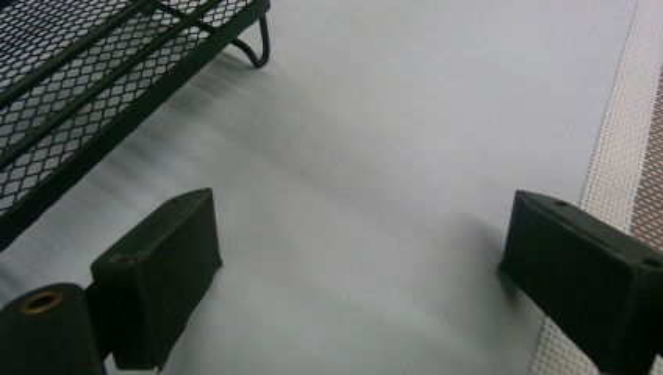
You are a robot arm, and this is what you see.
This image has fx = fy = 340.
Point (612, 244): less than 4 centimetres from camera? (yes/no) No.
Give me the range from the camera to point (64, 224). (in centimeters) A rough figure will do. Say it as you would aloud. Eleven centimetres.
What's the distance to point (24, 200) from the camera position in centimeters? A rough figure will do. Say it as you would aloud. Seven centimetres.
Point (266, 197) — depth in centimeters? A rough figure will do. Say it as you would aloud. Eleven centimetres.
